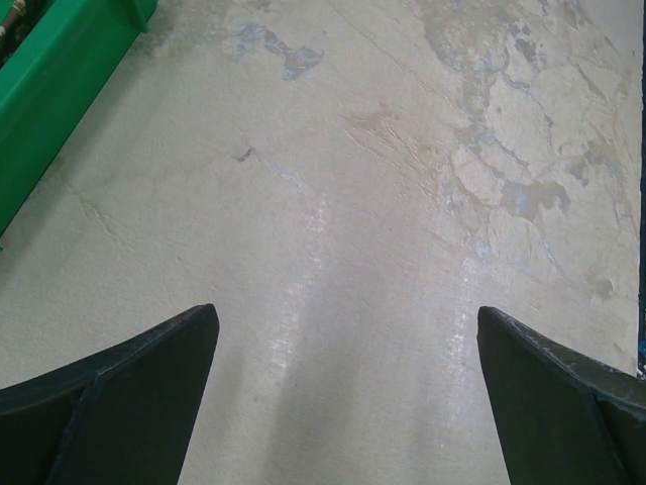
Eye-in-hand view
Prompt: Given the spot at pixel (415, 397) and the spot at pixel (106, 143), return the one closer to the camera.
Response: The spot at pixel (415, 397) sits closer.

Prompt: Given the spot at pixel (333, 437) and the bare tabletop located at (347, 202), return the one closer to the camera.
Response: The spot at pixel (333, 437) sits closer.

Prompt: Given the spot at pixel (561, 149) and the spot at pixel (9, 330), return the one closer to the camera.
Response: The spot at pixel (9, 330) sits closer.

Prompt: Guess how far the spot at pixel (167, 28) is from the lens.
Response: Roughly 29 centimeters from the viewpoint.

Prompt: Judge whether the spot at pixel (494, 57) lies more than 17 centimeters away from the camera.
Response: yes

